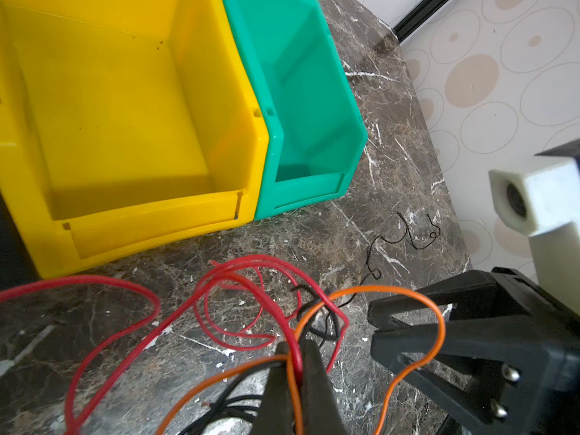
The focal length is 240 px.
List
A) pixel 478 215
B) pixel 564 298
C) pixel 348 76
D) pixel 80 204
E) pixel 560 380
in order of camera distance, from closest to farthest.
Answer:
pixel 560 380, pixel 564 298, pixel 80 204, pixel 348 76, pixel 478 215

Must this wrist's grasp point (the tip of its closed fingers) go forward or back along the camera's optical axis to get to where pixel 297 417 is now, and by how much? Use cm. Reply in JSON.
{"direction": "back", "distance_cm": 3.0}

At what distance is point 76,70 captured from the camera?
0.17 m

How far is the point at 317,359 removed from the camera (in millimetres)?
82

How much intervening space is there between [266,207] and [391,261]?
231mm

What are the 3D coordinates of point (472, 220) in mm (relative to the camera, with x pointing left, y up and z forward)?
(-438, -8, 573)

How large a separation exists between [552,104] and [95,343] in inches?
29.38

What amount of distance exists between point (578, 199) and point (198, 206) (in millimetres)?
191

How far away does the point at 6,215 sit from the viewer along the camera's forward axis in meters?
0.10

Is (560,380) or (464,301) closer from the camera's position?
(560,380)

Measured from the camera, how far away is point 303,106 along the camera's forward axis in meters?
0.28

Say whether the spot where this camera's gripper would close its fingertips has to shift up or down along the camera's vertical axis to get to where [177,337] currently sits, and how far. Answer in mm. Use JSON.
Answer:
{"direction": "down", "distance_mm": 26}

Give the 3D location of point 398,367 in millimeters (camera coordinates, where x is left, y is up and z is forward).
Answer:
(-63, -81, 139)

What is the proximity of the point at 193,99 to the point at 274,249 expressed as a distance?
141 mm

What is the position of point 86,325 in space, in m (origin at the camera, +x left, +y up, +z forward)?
(0.119, -0.059, 0.144)

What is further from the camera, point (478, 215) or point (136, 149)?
point (478, 215)

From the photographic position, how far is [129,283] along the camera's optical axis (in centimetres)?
16.0

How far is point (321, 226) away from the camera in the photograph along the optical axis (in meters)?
0.28

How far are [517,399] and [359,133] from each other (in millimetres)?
202

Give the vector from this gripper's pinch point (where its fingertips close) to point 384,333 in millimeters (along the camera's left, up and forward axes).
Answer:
(-55, -13, 49)

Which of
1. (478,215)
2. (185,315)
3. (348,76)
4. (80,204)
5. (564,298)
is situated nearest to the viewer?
(564,298)

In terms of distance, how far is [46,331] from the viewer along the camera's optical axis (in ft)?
0.44

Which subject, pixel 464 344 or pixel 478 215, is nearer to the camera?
pixel 464 344

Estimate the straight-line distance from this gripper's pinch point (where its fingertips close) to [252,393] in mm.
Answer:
125

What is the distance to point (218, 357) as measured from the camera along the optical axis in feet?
0.59

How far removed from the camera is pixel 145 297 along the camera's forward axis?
0.16 meters

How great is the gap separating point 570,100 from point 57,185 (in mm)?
745
